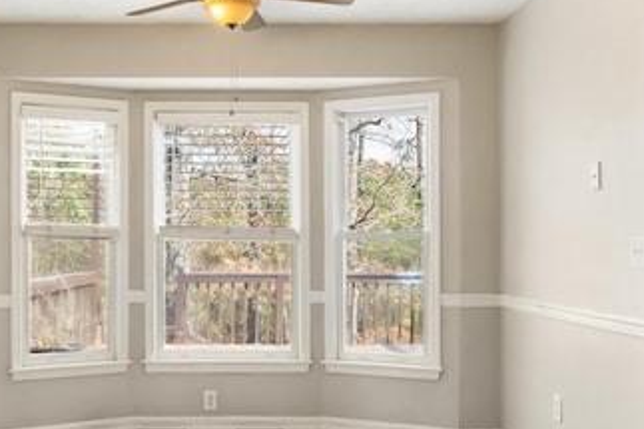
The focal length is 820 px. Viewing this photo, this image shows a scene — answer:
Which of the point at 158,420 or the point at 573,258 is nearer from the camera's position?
the point at 573,258

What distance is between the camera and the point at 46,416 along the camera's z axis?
4755 mm

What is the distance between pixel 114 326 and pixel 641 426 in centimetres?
306

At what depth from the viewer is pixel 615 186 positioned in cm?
364

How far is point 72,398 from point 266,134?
6.75 feet

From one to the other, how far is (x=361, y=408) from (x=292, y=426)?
1.49 ft

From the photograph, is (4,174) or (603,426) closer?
(603,426)

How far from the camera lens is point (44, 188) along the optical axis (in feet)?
16.0

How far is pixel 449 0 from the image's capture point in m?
4.60

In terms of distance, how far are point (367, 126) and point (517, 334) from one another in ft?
5.17

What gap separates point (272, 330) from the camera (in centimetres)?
526

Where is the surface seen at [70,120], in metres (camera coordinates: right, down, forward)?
(-1.55, -0.58, 4.95)

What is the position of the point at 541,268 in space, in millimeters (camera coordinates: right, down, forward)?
(1129, 285, 4407)

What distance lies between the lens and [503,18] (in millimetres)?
4967

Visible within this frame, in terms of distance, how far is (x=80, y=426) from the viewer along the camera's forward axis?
15.9 ft

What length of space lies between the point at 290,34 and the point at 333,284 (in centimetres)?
157

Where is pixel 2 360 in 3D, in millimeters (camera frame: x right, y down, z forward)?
(-1880, 858, 4621)

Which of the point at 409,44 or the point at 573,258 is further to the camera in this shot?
the point at 409,44

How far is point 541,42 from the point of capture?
4.46m

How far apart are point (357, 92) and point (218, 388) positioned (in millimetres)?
2058

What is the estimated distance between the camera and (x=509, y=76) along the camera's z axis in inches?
193
